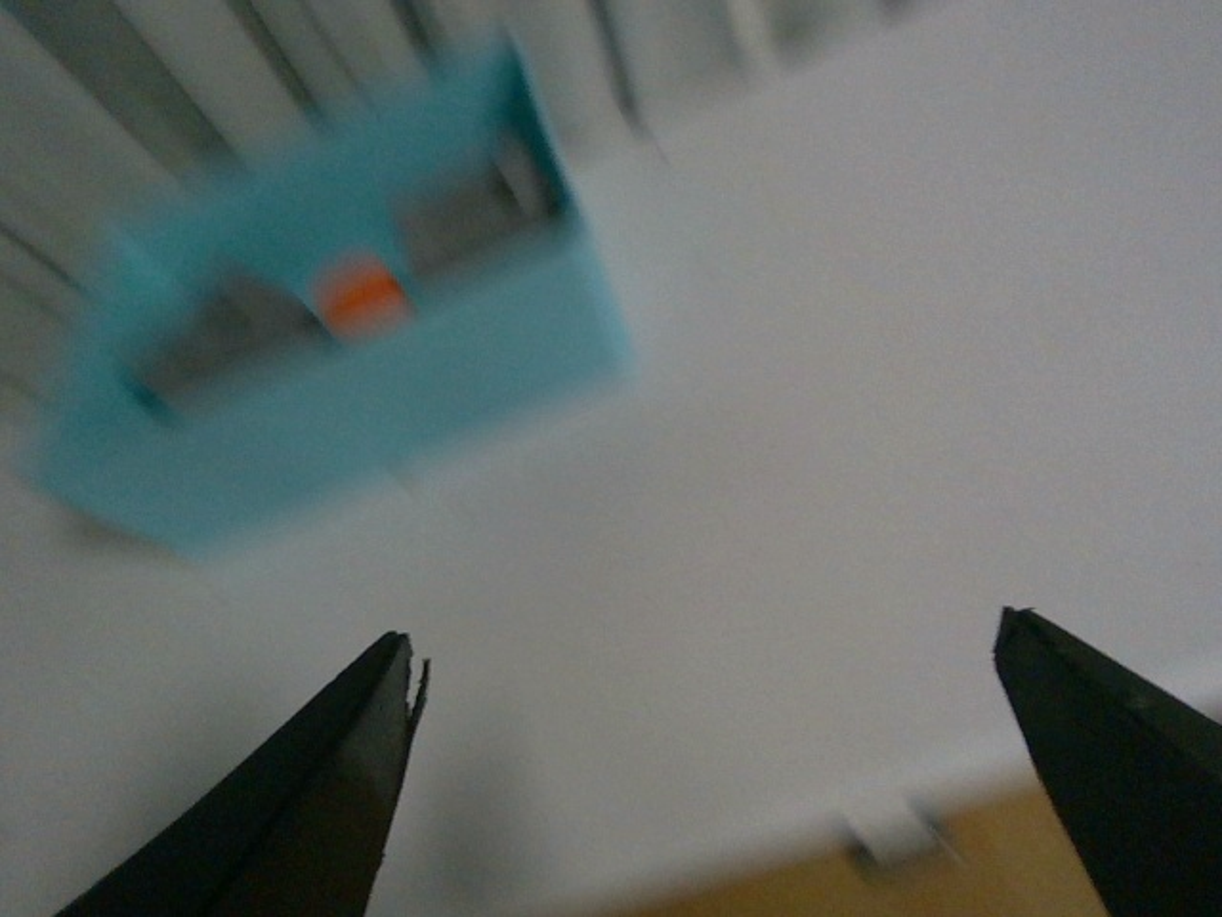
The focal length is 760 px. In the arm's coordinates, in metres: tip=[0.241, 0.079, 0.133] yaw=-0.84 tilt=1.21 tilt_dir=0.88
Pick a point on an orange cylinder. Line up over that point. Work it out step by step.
Orange cylinder: at (361, 295)
Where the gripper would land: (857, 895)
Offset right in the picture ≈ -0.198 m
Offset up in the picture ≈ 0.277 m
Picture right, in the arm's axes = (cos(yaw), sin(yaw)) = (cos(-0.84), sin(-0.84)) = (0.667, -0.745)
Picture up, in the arm's axes = (-sin(yaw), cos(yaw)) = (0.745, 0.667)
Move = offset right × picture right + offset up × picture up = -0.198 × (0.667, -0.745) + 0.277 × (0.745, 0.667) = (0.074, 0.332) m
New position = tip + move = (0.241, 0.079) + (0.074, 0.332) = (0.315, 0.411) m
Length of the move = √(0.074² + 0.332²) = 0.340 m
Lined up before the move (within 0.02 m)? 0.340 ≥ 0.02, so no
